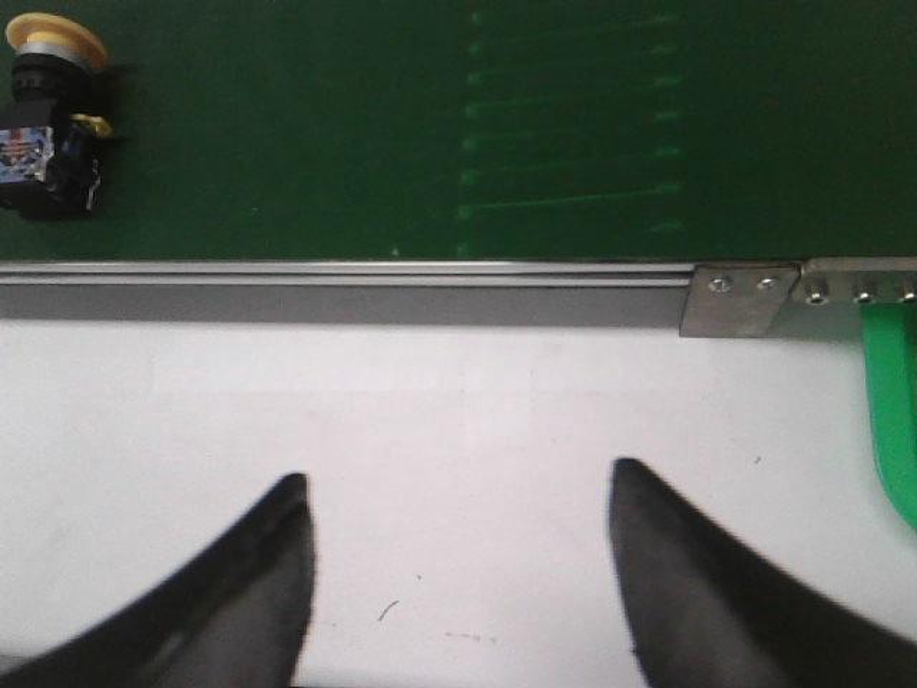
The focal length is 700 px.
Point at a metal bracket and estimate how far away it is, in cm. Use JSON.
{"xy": [737, 300], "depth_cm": 24.7}
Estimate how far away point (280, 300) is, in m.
0.328
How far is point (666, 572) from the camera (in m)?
0.091
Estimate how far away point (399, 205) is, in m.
0.258
